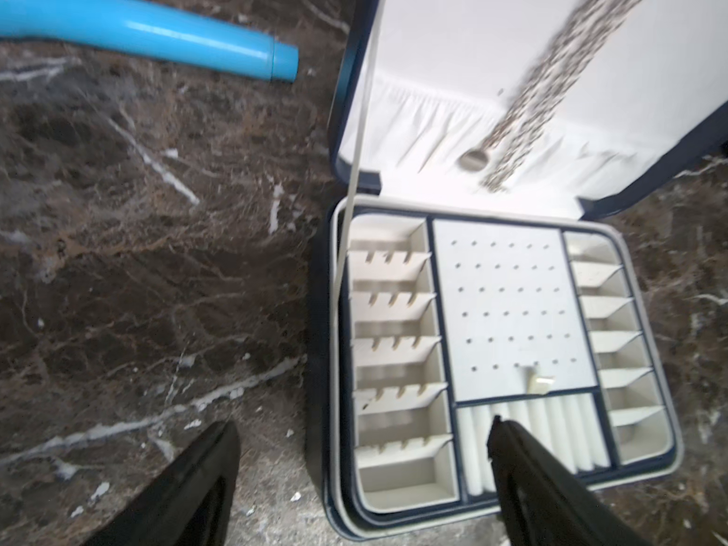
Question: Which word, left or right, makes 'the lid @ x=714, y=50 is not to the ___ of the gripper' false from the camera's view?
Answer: right

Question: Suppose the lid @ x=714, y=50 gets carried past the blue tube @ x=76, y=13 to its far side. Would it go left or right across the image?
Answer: left

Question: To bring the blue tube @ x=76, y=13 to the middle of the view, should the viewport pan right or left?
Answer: left

